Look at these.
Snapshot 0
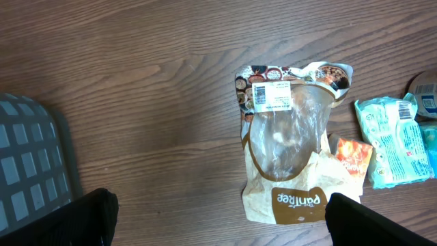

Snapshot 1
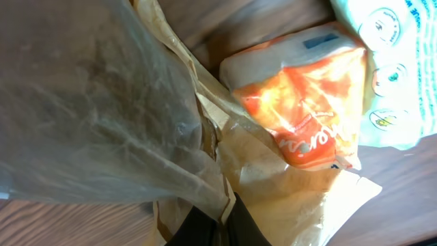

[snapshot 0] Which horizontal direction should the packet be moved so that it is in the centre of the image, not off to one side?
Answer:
left
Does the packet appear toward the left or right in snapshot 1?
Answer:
right
